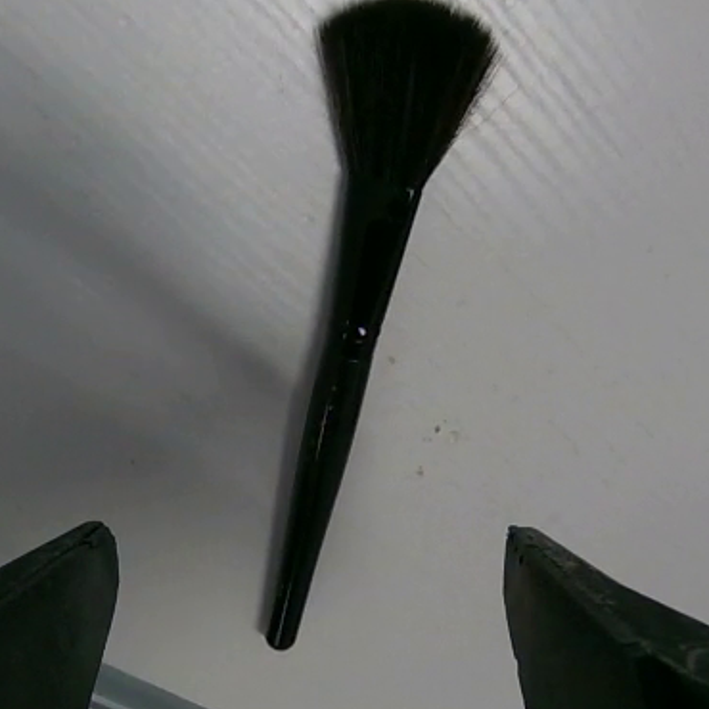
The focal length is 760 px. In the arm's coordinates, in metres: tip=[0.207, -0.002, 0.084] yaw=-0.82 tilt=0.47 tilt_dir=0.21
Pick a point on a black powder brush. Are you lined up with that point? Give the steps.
Black powder brush: at (349, 336)
Going straight down, the gripper lands at: (250, 397)
Gap right in the image ≈ 0.026 m
Gap up in the image ≈ 0.019 m
Image right, in the arm's axes = (cos(yaw), sin(yaw)) = (cos(-0.82), sin(-0.82)) = (0.682, -0.731)
Image up, in the arm's axes = (-sin(yaw), cos(yaw)) = (0.731, 0.682)
Move = gap right * image right + gap up * image up = 0.026 * (0.682, -0.731) + 0.019 * (0.731, 0.682) = (0.032, -0.006) m
New position = tip + move = (0.207, -0.002) + (0.032, -0.006) = (0.239, -0.008) m
Length of the move = sqrt(0.032^2 + (-0.006)^2) = 0.033 m
Lined up (within 0.02 m)? 0.033 >= 0.02, so no
